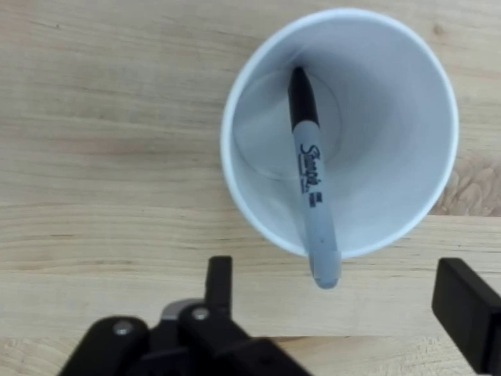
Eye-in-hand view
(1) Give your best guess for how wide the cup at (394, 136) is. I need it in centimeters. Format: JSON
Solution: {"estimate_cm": 8.7}
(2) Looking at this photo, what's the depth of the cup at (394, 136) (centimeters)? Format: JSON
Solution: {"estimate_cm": 21.0}
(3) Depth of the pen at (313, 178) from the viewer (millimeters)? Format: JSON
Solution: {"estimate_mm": 190}
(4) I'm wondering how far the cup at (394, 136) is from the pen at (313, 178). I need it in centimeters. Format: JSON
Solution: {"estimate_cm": 4.9}
